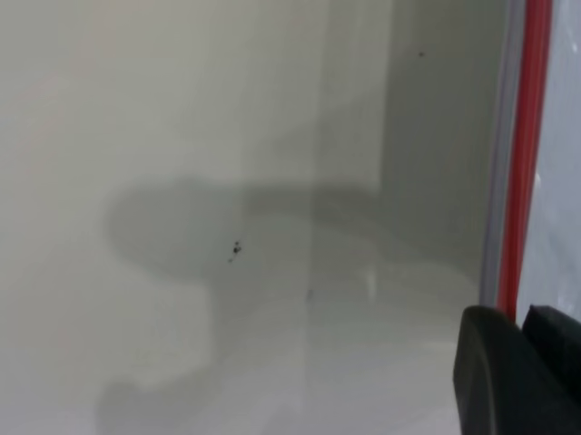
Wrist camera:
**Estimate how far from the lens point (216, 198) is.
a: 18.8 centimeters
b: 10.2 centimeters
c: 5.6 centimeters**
a

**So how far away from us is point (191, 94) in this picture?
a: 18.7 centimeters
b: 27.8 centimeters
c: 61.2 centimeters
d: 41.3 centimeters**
a

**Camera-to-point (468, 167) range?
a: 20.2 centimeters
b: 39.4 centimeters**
a

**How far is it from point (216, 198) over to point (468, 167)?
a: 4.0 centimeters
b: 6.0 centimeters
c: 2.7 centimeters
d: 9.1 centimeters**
d

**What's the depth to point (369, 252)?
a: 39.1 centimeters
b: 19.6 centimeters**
b

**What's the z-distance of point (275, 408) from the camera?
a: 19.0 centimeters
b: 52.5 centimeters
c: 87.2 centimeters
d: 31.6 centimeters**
a

